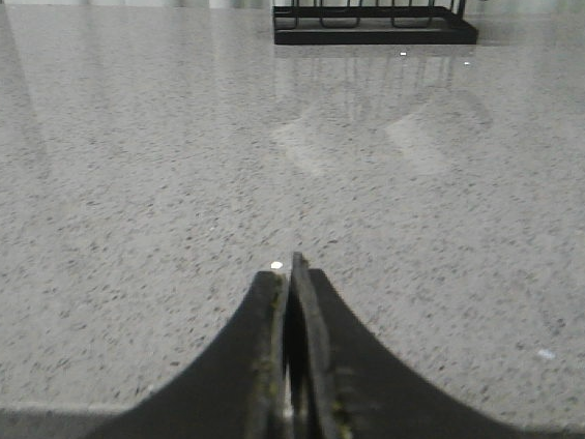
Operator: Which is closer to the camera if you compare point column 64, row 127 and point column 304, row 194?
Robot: point column 304, row 194
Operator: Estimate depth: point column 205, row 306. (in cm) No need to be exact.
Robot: It's about 22 cm away.
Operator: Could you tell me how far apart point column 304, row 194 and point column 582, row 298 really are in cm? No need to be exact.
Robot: Somewhere around 15 cm.
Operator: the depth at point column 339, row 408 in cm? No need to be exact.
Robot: Point column 339, row 408 sits about 7 cm away.
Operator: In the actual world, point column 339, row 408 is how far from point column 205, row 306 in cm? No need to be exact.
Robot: The distance is about 16 cm.
